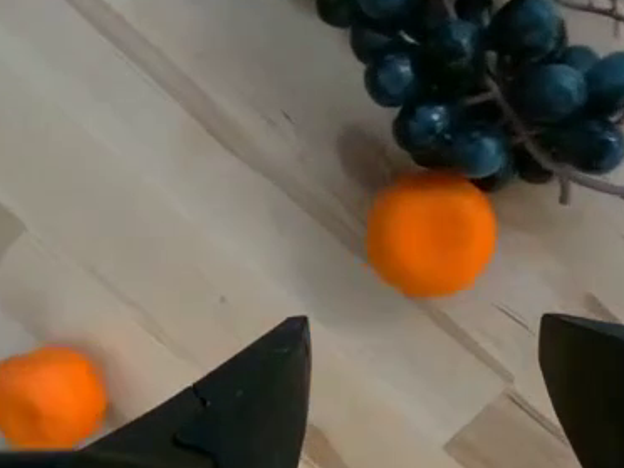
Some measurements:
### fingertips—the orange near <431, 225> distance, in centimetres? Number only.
6.6

